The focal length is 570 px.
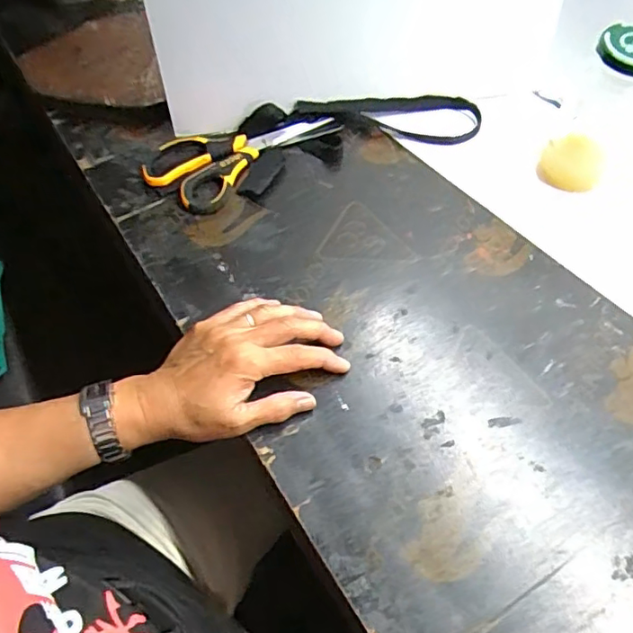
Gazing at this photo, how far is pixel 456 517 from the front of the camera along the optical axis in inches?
15.78

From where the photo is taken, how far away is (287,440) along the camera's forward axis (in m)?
0.430

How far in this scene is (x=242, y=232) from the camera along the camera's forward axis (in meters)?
0.542

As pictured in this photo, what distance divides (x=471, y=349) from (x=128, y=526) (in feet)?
1.141

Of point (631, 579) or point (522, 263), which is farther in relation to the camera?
point (522, 263)

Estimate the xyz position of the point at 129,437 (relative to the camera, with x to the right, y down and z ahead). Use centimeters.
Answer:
(-13.8, 8.9, 42.2)

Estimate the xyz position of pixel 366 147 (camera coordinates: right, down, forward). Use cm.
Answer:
(5.2, -17.6, 59.7)

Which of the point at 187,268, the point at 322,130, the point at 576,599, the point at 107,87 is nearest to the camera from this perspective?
the point at 576,599

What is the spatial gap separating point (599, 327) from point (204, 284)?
34.0 centimetres

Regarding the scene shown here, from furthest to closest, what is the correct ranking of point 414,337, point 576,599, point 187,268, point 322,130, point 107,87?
point 107,87
point 322,130
point 187,268
point 414,337
point 576,599

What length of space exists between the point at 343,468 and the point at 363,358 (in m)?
0.092

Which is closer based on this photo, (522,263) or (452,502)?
(452,502)

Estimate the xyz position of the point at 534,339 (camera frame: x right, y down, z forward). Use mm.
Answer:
(180, 19, 471)

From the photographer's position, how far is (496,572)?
15.05 inches

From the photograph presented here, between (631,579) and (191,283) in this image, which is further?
(191,283)

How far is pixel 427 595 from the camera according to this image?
14.82 inches

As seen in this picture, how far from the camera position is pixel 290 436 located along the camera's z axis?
1.417 feet

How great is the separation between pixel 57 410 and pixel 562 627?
0.373 m

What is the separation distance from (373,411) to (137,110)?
431mm

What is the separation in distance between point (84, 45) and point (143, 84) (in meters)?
0.118

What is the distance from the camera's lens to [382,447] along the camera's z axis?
42.7cm

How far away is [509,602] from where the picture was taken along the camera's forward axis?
37.3 cm

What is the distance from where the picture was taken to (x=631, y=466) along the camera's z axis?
419mm
